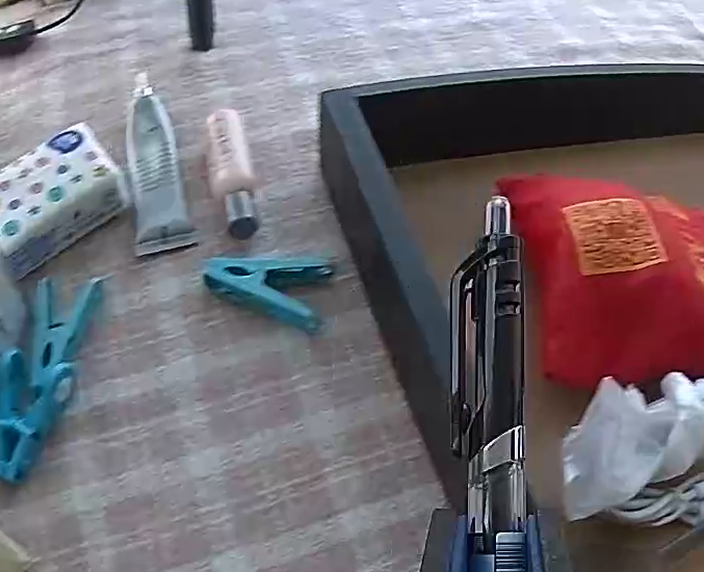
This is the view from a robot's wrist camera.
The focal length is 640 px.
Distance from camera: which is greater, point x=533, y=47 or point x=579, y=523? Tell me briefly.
Point x=533, y=47 is more distant.
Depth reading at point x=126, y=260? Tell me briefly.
Approximately 27.7 cm.
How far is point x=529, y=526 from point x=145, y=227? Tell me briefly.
That's roughly 22.6 cm.
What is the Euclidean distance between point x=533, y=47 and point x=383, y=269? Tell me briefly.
Around 23.7 cm, point to point.
